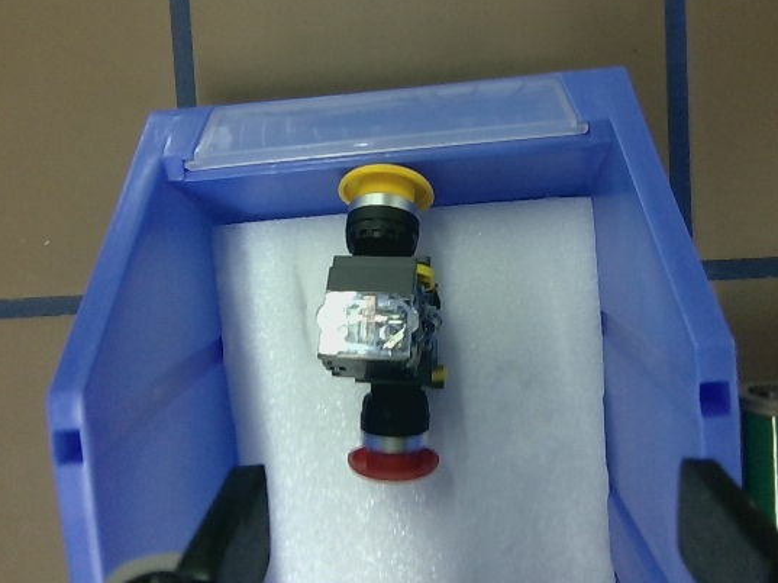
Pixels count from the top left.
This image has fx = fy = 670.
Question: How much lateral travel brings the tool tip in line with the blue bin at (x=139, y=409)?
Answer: 11.2 cm left

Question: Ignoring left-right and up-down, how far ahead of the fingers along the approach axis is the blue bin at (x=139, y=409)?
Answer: 7.8 cm

